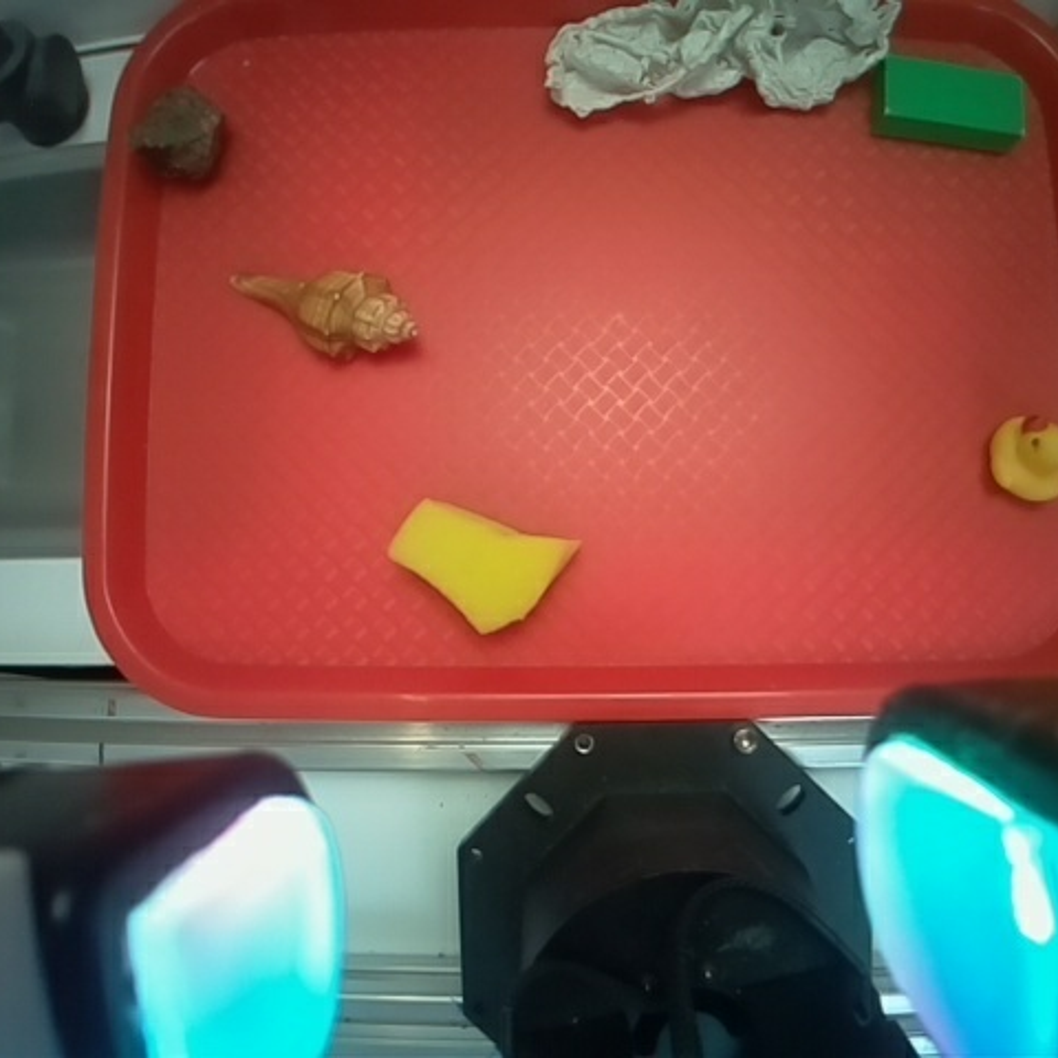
Q: From this photo, how wide is the rock at pixel (x=181, y=133)? Reply in plain English.
A: Around 1.3 inches across.
Q: Estimate depth: the rock at pixel (x=181, y=133). Reply in plain English.
A: Close to 10.6 inches.
